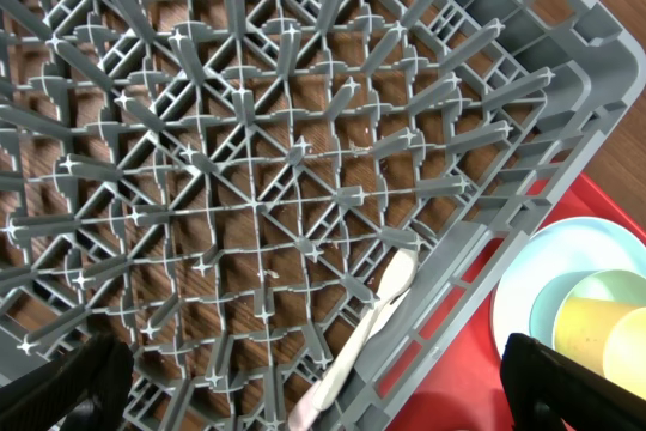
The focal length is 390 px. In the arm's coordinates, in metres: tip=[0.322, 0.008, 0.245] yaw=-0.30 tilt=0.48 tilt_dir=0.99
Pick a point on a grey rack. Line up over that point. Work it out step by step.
Grey rack: pixel (567, 71)
Where the gripper would land: (276, 255)
Offset right in the picture ≈ 0.246 m
Offset up in the picture ≈ 0.160 m
Picture right, in the arm's axes = (cos(yaw), sin(yaw)) = (cos(-0.30), sin(-0.30)) = (0.955, -0.296)
Picture up, in the arm's axes = (-sin(yaw), cos(yaw)) = (0.296, 0.955)
Move = offset right × picture right + offset up × picture up = 0.246 × (0.955, -0.296) + 0.160 × (0.296, 0.955) = (0.282, 0.080) m
Target = tip + move = (0.322, 0.008) + (0.282, 0.080) = (0.604, 0.088) m
Length of the move = √(0.282² + 0.080²) = 0.293 m
Lined up before the move (within 0.02 m)? 0.293 ≥ 0.02, so no
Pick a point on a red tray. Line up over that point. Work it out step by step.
Red tray: pixel (457, 401)
Where the gripper would land: (276, 255)
Offset right in the picture ≈ 0.177 m
Offset up in the picture ≈ -0.144 m
Picture right, in the arm's axes = (cos(yaw), sin(yaw)) = (cos(-0.30), sin(-0.30)) = (0.955, -0.296)
Picture up, in the arm's axes = (-sin(yaw), cos(yaw)) = (0.296, 0.955)
Move = offset right × picture right + offset up × picture up = 0.177 × (0.955, -0.296) + (-0.144) × (0.296, 0.955) = (0.126, -0.190) m
Target = tip + move = (0.322, 0.008) + (0.126, -0.190) = (0.448, -0.182) m
Length of the move = √(0.126² + (-0.190)²) = 0.228 m
Lined up before the move (within 0.02 m)? 0.228 ≥ 0.02, so no
